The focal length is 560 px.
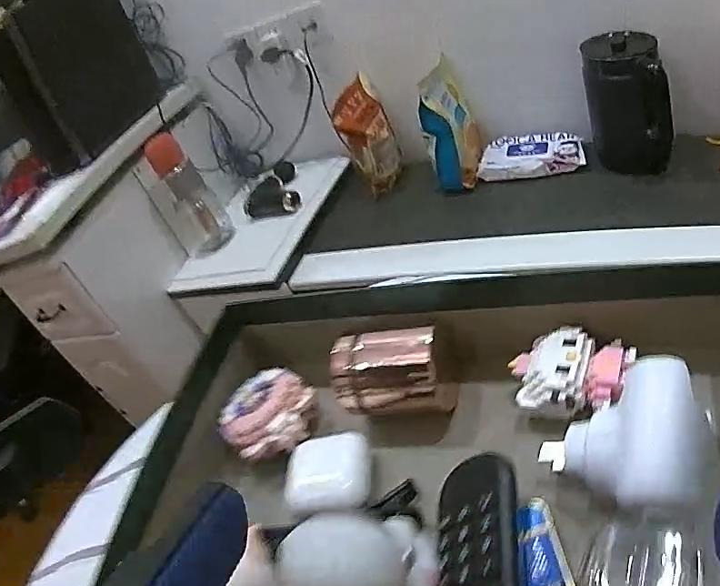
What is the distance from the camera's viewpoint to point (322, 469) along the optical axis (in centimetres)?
26.0

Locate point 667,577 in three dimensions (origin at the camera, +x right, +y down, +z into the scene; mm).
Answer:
(109, 105, 164)

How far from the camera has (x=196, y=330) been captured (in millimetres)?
1218

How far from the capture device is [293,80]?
3.718ft

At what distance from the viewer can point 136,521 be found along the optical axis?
0.826ft

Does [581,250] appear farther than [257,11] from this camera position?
No

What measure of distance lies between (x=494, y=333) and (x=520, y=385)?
0.03 m

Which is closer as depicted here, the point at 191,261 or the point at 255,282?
the point at 255,282

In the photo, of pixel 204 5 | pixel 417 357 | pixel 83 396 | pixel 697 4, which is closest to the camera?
pixel 417 357

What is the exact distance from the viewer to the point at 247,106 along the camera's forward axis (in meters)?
1.23

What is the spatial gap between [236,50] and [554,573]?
119.2 cm

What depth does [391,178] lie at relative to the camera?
113.4 centimetres

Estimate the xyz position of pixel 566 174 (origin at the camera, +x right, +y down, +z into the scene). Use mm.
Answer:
(363, -218, 942)

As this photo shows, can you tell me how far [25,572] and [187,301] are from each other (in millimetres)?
1112

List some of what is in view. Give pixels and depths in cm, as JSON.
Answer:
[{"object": "white figurine", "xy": [357, 580], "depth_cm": 17.3}, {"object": "white bottle", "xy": [637, 434], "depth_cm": 17.6}, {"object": "white earbud case", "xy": [329, 471], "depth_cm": 25.8}]

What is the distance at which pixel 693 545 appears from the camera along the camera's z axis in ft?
0.56

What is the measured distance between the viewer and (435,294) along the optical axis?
0.914 ft

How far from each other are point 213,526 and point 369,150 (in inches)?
40.35
